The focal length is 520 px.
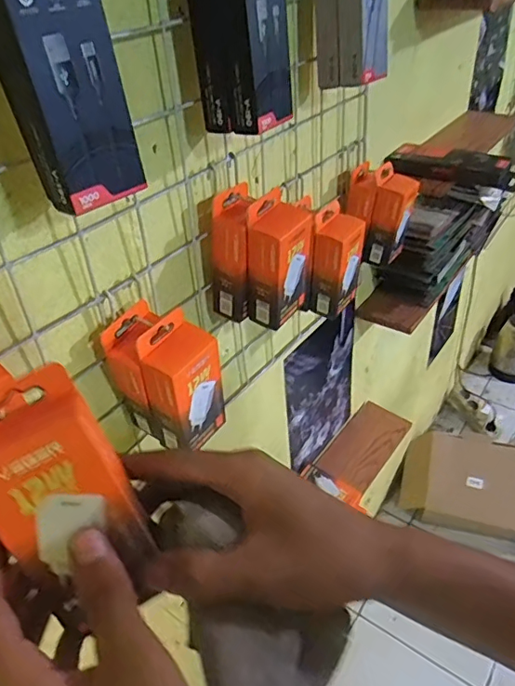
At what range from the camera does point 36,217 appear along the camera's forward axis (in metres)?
0.360

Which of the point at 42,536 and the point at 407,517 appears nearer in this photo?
the point at 42,536

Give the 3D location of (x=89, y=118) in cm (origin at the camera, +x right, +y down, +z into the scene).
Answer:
(-9.0, -12.0, 28.0)

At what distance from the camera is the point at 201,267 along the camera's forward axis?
20.22 inches

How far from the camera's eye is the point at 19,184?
13.59 inches

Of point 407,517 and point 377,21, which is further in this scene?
point 407,517

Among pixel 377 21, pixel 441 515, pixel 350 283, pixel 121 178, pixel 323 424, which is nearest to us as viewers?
pixel 121 178

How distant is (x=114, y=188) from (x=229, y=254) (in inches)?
7.50

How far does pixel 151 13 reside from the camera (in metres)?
0.379

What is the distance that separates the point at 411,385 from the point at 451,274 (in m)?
0.643

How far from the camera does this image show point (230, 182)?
0.493m

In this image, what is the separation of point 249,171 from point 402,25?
1.352 feet

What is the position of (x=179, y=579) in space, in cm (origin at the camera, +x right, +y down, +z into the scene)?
(-3.7, 11.1, 24.6)

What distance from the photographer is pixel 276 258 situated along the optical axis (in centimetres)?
46.2

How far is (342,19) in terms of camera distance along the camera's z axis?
486mm

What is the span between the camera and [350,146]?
0.676 metres

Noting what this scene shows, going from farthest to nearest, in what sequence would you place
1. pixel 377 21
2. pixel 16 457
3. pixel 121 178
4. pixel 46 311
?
pixel 377 21 > pixel 46 311 > pixel 121 178 > pixel 16 457

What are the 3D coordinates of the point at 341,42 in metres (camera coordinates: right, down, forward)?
(0.080, -0.285, 0.495)

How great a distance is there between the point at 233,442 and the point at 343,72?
1.928ft

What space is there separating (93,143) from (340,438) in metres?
0.827

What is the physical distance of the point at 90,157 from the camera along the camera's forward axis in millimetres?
287

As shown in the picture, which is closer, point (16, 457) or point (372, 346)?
point (16, 457)

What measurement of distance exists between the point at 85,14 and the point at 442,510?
1.366 metres
